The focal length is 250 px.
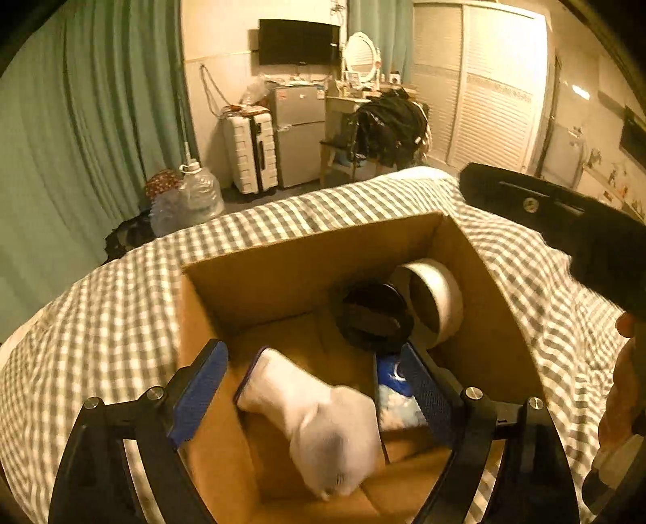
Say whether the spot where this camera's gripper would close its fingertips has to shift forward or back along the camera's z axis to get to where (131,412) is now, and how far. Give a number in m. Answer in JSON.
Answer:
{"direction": "back", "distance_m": 0.075}

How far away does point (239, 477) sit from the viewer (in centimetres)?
12.7

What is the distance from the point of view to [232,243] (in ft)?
1.04

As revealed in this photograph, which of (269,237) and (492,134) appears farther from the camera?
(492,134)

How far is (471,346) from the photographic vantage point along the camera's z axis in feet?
0.59

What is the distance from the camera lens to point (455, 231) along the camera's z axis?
0.18 m

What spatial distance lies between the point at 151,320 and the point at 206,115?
75.76 inches

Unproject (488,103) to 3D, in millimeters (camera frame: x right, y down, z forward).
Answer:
(1606, -1588, 1431)

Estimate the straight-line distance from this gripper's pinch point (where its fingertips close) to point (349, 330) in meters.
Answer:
0.09

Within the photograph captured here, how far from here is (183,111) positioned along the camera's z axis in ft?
4.60

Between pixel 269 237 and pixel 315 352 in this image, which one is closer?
pixel 315 352

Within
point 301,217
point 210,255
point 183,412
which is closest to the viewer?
point 183,412

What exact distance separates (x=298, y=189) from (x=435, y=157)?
169.8cm

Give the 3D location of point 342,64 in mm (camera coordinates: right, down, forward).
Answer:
(253, -1876, 1591)

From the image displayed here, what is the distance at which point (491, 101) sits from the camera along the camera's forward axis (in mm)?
1384

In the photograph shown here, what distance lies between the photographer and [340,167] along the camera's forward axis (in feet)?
6.79

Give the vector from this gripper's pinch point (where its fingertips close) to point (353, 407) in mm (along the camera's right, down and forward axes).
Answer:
(29, 60, 30)

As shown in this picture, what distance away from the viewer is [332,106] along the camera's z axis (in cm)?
170.7

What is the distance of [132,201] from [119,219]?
0.18 metres

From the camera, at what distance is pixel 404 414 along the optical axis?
0.17m

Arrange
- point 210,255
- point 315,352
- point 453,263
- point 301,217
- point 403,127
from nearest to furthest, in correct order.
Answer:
point 453,263 → point 315,352 → point 210,255 → point 301,217 → point 403,127

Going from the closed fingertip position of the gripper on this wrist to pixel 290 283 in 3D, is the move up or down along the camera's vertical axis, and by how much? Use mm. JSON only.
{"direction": "up", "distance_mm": 29}

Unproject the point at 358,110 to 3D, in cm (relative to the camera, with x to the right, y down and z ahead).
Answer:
(24.0, -88.4, 109.8)

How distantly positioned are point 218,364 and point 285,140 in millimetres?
1802

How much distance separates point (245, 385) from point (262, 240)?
0.629 ft

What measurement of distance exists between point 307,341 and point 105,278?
29.0 centimetres
